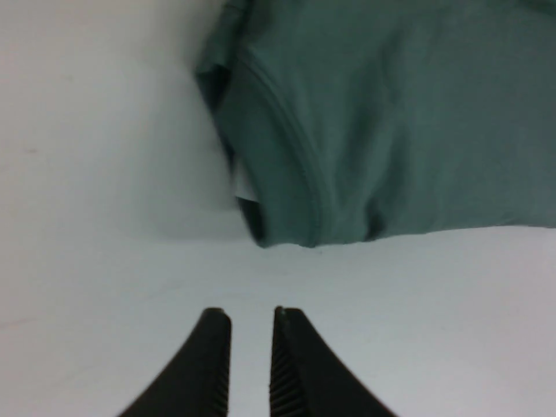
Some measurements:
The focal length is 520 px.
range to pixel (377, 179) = 23.4 centimetres.
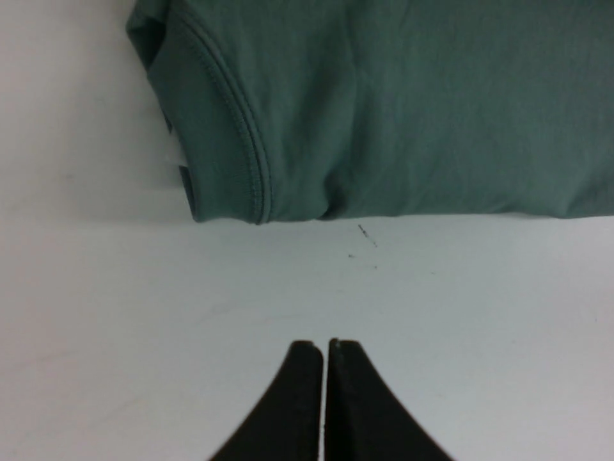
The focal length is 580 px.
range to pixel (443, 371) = 30.3 centimetres.
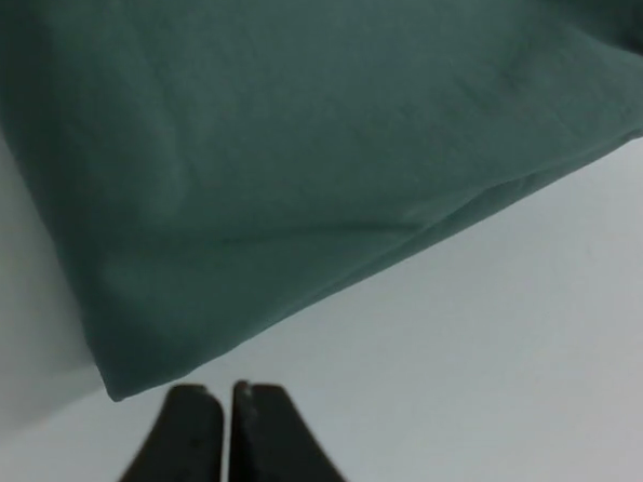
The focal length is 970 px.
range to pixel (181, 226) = 32.2 centimetres.
